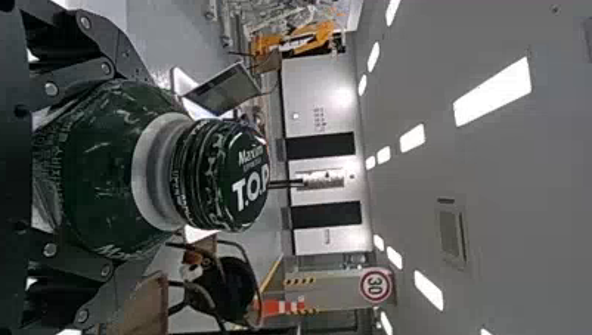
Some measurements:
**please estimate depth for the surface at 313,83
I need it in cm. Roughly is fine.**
About 845 centimetres

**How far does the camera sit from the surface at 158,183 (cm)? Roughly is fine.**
About 11 centimetres

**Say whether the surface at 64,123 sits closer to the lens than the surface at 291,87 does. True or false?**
True

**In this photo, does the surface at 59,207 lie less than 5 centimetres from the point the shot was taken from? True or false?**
False

